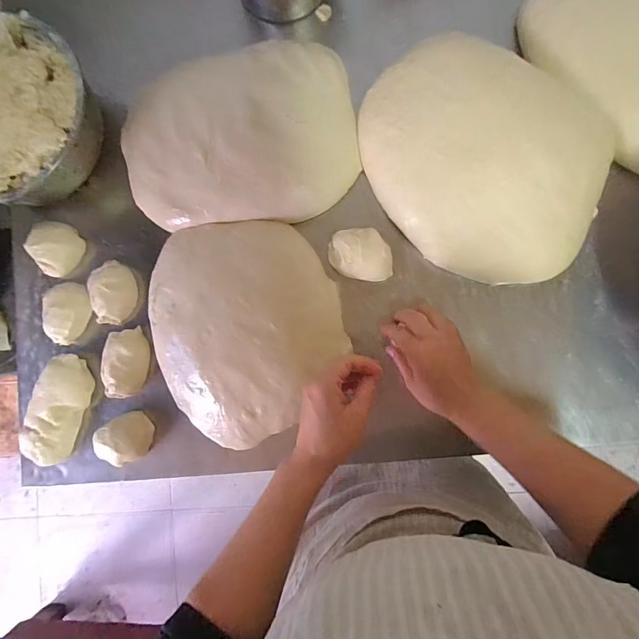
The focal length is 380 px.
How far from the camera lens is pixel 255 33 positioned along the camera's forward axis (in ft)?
2.035

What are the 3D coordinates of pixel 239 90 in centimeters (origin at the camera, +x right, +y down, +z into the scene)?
(-9.9, -28.5, 47.8)

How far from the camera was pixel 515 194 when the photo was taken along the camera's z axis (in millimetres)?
451

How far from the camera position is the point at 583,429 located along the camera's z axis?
0.468 m

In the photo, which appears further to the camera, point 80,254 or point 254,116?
point 80,254

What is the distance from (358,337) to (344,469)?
0.273 m

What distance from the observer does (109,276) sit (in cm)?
51.8

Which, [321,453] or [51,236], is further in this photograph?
[51,236]

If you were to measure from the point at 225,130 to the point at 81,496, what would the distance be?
149.4 centimetres

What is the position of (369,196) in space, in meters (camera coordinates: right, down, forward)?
(0.066, -0.165, 0.511)

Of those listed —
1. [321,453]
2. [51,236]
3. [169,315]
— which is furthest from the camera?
[51,236]

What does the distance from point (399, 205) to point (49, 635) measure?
1.875m

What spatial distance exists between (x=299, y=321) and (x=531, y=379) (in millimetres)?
293

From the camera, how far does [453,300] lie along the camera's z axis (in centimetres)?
49.7

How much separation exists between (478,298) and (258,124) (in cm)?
35.4

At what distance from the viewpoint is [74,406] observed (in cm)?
52.2

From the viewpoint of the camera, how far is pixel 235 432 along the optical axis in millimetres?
479

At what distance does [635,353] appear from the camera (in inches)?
18.55

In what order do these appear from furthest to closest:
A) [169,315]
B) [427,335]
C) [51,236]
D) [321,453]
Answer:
[51,236], [169,315], [427,335], [321,453]

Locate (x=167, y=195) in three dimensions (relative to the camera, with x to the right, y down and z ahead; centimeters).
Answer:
(-19.9, -16.3, 50.5)

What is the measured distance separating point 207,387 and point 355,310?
0.213 m

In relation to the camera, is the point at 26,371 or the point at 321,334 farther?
the point at 26,371

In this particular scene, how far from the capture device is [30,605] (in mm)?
1428
